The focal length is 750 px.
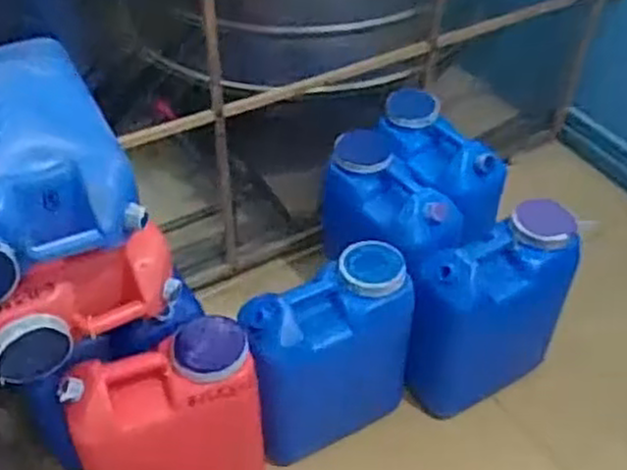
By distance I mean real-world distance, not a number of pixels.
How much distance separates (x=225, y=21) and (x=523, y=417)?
1088mm

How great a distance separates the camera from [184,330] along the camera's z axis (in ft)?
4.079

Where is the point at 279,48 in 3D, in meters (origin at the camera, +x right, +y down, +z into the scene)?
(-0.080, -0.431, 1.762)

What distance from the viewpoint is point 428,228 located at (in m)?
1.504

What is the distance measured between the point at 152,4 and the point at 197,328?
0.666 metres

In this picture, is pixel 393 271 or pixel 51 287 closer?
pixel 51 287

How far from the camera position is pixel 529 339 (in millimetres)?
1559

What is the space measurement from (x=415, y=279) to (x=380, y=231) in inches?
5.94

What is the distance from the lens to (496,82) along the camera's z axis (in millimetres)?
2276

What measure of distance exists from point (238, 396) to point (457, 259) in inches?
19.68

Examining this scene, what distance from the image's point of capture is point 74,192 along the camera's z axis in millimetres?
1058

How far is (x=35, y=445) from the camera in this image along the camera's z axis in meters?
1.427

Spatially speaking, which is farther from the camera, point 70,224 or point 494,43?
point 494,43

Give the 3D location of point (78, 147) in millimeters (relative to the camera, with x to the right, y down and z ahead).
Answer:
(-344, -128, 1098)

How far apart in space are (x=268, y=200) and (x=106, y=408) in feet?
2.841

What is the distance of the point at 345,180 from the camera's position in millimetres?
1630

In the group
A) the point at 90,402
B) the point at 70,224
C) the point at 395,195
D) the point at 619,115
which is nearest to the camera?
the point at 70,224

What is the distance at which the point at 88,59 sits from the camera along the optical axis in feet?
4.919

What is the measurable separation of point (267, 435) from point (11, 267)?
602mm

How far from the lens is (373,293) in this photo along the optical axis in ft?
4.516

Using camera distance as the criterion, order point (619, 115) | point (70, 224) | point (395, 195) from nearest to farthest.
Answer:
point (70, 224)
point (395, 195)
point (619, 115)

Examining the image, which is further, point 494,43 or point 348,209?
point 494,43

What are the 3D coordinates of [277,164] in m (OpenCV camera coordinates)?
(-0.094, -0.181, 1.942)
